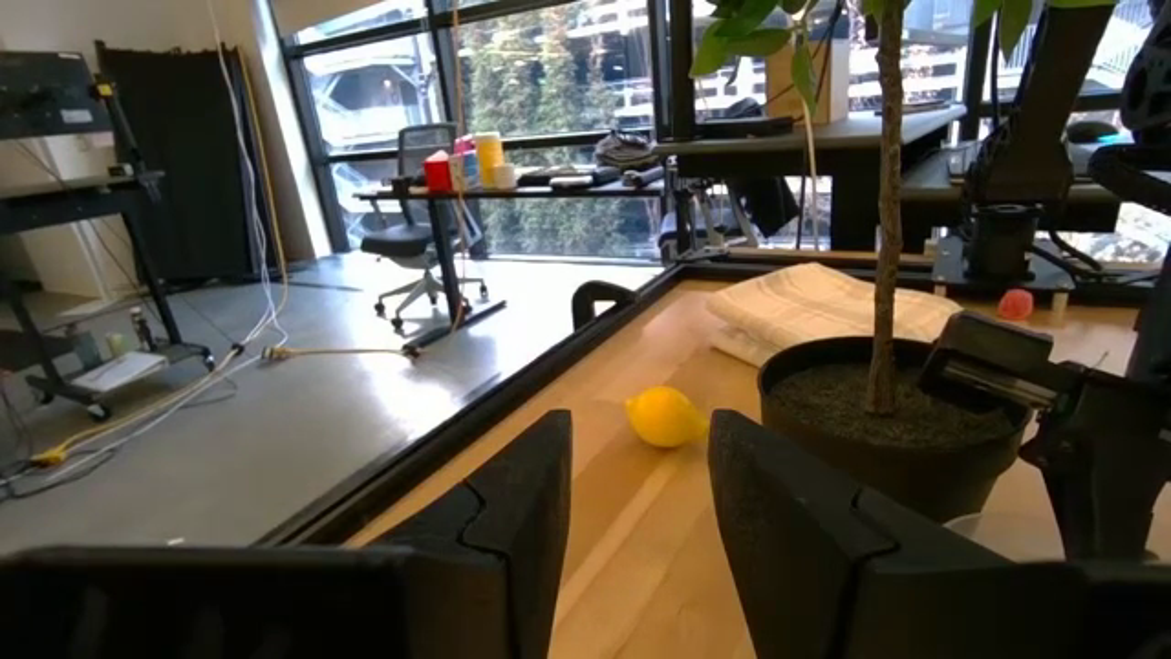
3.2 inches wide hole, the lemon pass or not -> yes
